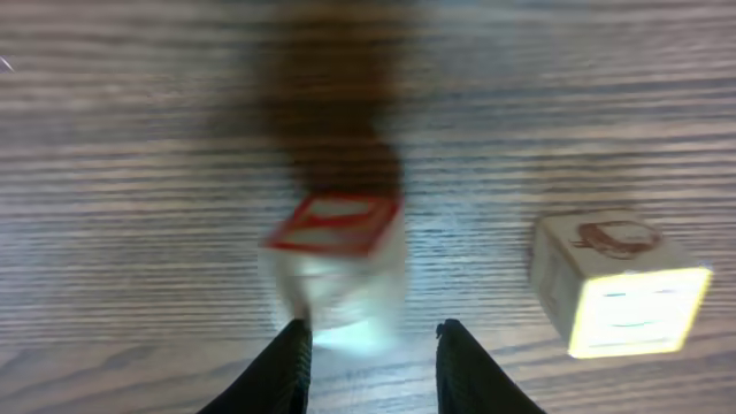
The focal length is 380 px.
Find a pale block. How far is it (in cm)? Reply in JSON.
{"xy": [619, 282], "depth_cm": 9.3}
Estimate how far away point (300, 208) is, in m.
0.107
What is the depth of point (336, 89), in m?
0.099
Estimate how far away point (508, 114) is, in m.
0.102
